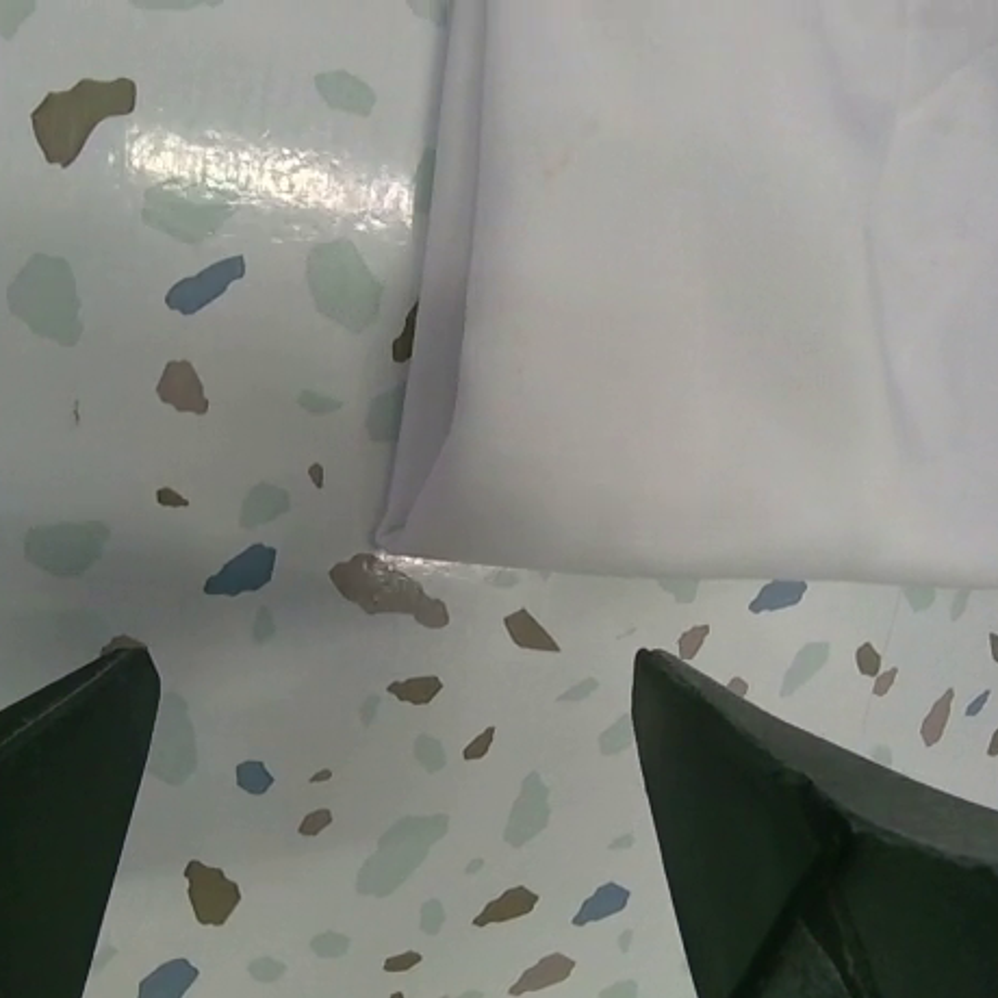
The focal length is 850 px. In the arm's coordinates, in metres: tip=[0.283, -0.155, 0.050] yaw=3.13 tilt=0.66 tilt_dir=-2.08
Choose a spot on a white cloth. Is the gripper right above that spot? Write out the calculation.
White cloth: pixel (786, 248)
Where the gripper would land: (332, 591)
Gap right in the image ≈ 0.114 m
Gap up in the image ≈ 0.074 m
Image right, in the arm's axes = (cos(yaw), sin(yaw)) = (cos(3.13), sin(3.13)) = (-1.000, 0.012)
Image up, in the arm's axes = (-sin(yaw), cos(yaw)) = (-0.012, -1.000)
Move = gap right × image right + gap up × image up = 0.114 × (-1.000, 0.012) + 0.074 × (-0.012, -1.000) = (-0.115, -0.073) m
Target = tip + move = (0.283, -0.155) + (-0.115, -0.073) = (0.168, -0.228) m
Length of the move = √((-0.115)² + (-0.073)²) = 0.136 m
Lined up (within 0.02 m)? 0.136 ≥ 0.02, so no
